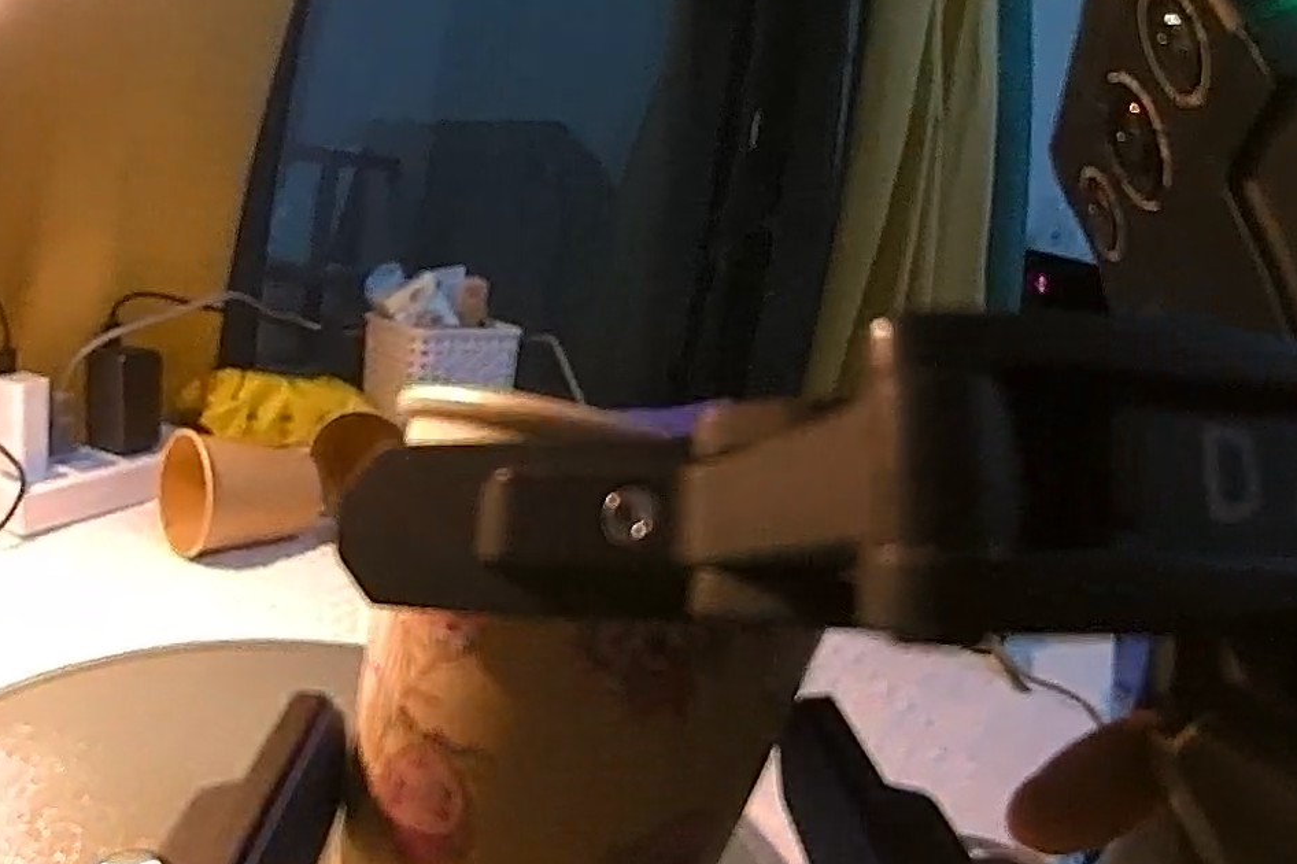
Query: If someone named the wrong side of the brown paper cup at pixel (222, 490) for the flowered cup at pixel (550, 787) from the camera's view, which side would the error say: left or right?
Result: left
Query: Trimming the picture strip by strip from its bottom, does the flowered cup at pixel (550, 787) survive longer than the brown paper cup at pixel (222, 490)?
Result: no
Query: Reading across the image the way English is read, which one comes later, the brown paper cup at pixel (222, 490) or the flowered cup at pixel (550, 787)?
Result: the flowered cup
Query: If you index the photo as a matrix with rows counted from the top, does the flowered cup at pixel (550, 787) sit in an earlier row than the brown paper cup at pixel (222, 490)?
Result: no
